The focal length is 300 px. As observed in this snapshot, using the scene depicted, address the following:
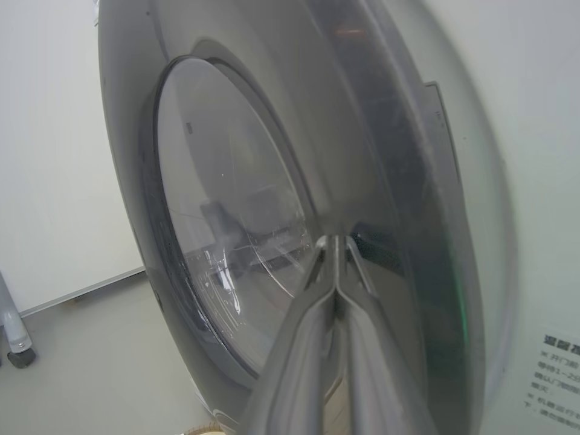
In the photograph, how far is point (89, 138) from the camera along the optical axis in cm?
91.5

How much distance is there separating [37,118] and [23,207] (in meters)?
0.23

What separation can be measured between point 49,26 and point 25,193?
1.457ft

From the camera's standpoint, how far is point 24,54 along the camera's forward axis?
82.6cm

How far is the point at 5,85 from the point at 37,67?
88 mm

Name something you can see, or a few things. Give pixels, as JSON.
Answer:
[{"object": "sticker", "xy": [569, 386]}, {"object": "washing machine door", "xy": [228, 200]}]

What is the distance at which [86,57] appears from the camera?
0.92 meters

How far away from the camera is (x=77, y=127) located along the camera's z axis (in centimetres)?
89.8

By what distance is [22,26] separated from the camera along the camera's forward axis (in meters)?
0.83

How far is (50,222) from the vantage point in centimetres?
85.1

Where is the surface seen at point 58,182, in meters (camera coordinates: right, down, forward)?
(-0.616, -0.092, 0.865)

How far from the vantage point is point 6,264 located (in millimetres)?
840

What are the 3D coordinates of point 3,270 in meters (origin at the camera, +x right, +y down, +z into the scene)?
(-0.765, 0.142, 0.846)

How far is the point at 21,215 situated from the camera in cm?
81.2

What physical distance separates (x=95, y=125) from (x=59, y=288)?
46.7 centimetres
